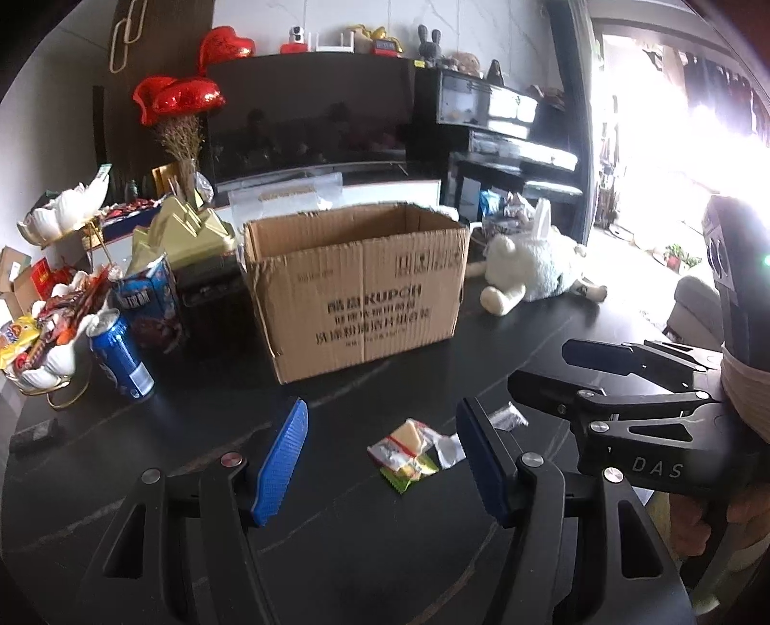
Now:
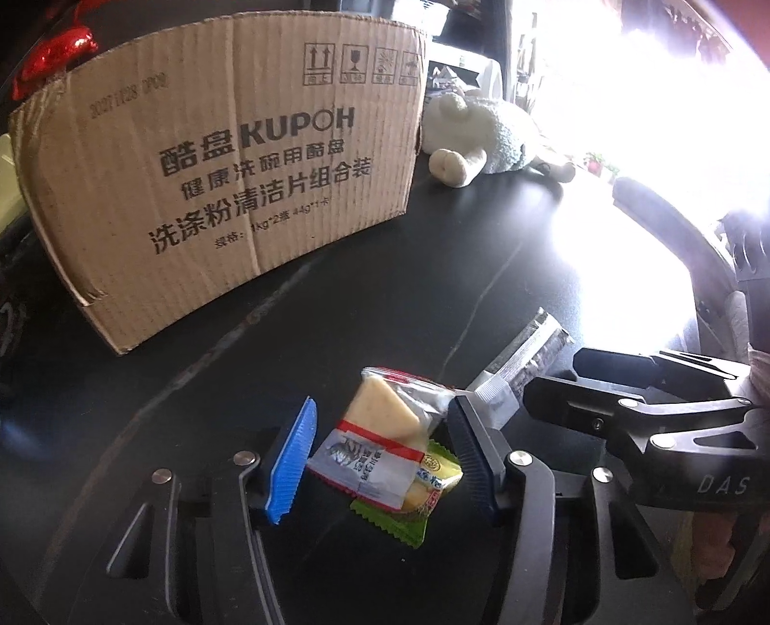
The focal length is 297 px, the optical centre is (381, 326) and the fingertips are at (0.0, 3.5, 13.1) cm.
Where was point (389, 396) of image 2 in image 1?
[412, 431]
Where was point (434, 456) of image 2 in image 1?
[422, 458]
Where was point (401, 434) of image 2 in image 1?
[411, 446]
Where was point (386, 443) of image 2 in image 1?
[403, 448]
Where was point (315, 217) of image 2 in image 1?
[397, 338]
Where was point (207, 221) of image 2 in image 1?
[343, 334]
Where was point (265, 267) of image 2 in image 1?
[367, 359]
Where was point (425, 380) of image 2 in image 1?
[432, 429]
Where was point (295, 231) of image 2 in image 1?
[385, 344]
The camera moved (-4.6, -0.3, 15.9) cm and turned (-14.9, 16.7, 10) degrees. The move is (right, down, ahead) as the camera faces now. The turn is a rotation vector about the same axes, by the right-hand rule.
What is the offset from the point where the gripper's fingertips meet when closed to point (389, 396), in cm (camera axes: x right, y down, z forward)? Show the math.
Same point in image 1: (412, 431)
Lens distortion: too large to triangulate
Depth by eye ≈ 12.3 cm
Right of the camera = (x - centre x) · depth / focal length = (389 - 381) · 12.3 / 297 = 0.3 cm
Down from the camera = (y - centre y) · depth / focal length = (396 - 326) · 12.3 / 297 = 2.9 cm
Offset = (right, down, depth) - fingertips = (0.3, 2.9, 12.3) - (0.0, 3.5, 13.1) = (0.3, -0.6, -0.8) cm
Between the fingers? yes
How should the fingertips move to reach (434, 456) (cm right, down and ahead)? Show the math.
Same point in image 1: (422, 458)
Lens distortion: too large to triangulate
Depth by eye ≈ 11.4 cm
Right of the camera ≈ 2.2 cm
Down from the camera ≈ 5.4 cm
Offset = (right, down, depth) - fingertips = (2.2, 5.4, 11.4) - (0.0, 3.5, 13.1) = (2.2, 1.9, -1.7) cm
Between the fingers? maybe
